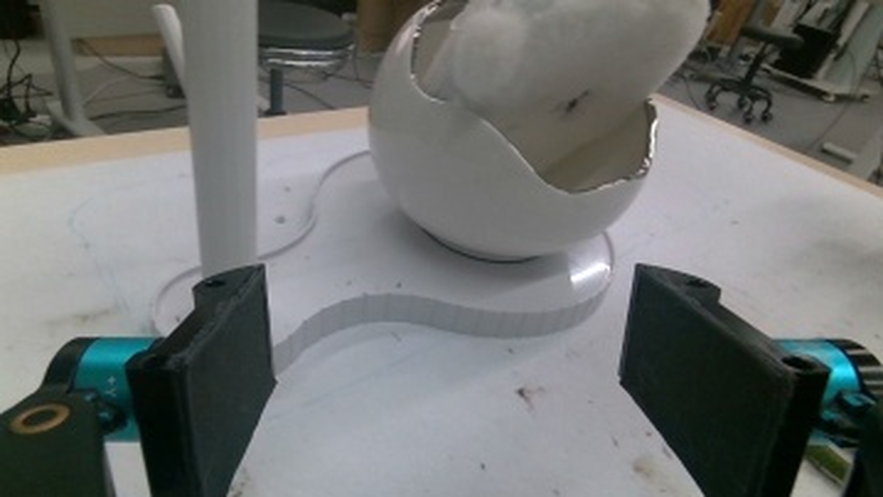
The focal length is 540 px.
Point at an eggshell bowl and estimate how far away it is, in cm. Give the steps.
Pixel: (510, 215)
Edges: (373, 92), (625, 208)
Apparent span = sqrt((625 - 373)^2 + (208 - 92)^2) = 277 px
Actual span ≈ 12.4 cm
Distance = focal length * actual span / apparent span = 540 * 12.4 / 277 = 24.2 cm
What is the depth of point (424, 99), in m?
0.211
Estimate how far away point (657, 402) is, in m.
0.096
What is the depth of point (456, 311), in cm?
23.7
